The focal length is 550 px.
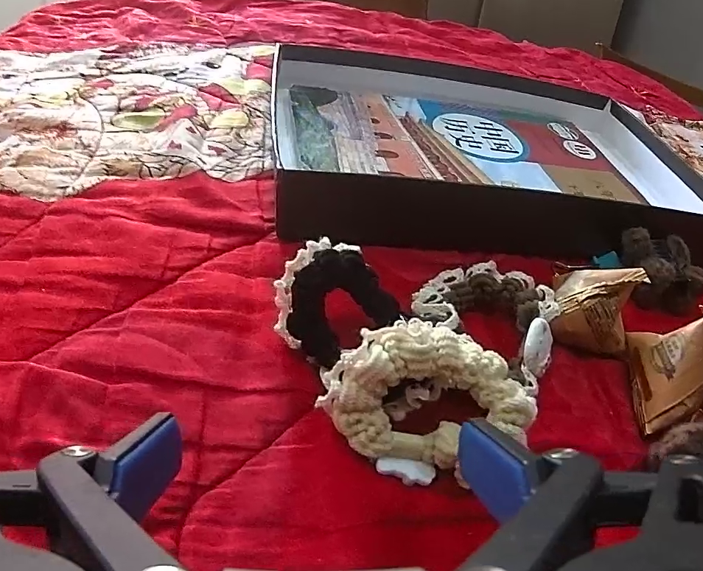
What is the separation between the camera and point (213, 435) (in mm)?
183

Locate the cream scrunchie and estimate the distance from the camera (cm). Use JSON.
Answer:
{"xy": [426, 390], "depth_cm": 18.6}

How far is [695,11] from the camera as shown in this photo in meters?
1.171

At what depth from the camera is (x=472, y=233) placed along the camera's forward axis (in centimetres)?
28.3

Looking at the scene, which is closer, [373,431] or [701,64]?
[373,431]

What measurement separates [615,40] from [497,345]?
1755 mm

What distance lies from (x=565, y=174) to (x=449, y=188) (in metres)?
0.167

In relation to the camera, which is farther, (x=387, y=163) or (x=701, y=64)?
(x=701, y=64)

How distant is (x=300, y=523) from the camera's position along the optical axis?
0.163m

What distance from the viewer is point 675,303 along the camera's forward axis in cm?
27.7

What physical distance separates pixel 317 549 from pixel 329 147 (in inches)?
10.02

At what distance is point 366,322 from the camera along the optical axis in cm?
23.8

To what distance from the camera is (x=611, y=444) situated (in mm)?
200

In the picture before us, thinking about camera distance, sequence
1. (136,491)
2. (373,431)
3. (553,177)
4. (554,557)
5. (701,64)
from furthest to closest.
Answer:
(701,64)
(553,177)
(373,431)
(136,491)
(554,557)

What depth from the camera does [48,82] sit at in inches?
15.63

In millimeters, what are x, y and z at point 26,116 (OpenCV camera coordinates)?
(-233, -123, 334)

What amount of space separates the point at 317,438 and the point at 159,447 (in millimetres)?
81

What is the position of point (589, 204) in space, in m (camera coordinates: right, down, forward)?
(0.131, -0.044, 0.278)
